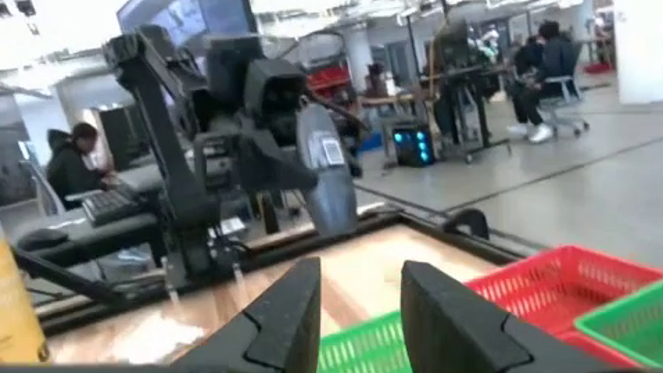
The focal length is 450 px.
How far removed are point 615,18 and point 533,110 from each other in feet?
5.463

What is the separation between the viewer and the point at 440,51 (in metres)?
4.879

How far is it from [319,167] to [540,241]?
276.7 centimetres

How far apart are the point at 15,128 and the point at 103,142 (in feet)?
6.505

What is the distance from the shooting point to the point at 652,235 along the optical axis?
2.555 metres

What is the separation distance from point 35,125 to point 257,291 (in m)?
5.314

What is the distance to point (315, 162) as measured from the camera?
1.285 ft

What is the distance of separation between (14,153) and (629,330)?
5860 millimetres

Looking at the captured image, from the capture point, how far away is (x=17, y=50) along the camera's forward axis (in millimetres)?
4759

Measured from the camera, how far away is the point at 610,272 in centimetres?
43.0

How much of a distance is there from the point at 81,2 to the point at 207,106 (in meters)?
5.330

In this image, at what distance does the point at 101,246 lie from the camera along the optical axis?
1054 mm

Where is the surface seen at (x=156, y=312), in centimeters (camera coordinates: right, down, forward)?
(-27.0, 19.4, 67.9)

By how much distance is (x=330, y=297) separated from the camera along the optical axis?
1.999 feet

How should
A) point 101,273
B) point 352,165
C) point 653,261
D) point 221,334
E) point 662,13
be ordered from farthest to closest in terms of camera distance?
point 662,13, point 653,261, point 101,273, point 352,165, point 221,334

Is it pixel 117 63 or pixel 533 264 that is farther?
pixel 117 63

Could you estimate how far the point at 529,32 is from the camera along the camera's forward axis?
5.646 m

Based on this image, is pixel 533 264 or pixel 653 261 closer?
pixel 533 264

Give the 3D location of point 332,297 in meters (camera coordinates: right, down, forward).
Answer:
(0.000, 0.150, 0.608)

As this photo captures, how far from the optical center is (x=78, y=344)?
0.628 meters

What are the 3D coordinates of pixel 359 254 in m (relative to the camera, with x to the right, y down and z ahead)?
(0.046, 0.111, 0.737)

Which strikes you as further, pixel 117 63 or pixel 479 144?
pixel 479 144

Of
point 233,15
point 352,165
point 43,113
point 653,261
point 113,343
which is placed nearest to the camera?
point 352,165
